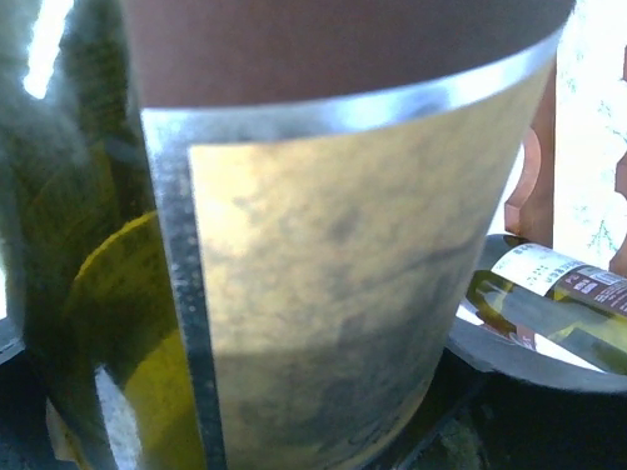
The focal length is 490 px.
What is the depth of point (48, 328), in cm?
7.0
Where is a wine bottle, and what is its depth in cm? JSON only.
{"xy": [588, 309], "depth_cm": 30.6}
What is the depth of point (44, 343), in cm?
7.4
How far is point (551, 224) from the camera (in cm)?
39.1
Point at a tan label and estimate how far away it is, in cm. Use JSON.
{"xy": [341, 240], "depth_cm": 5.0}
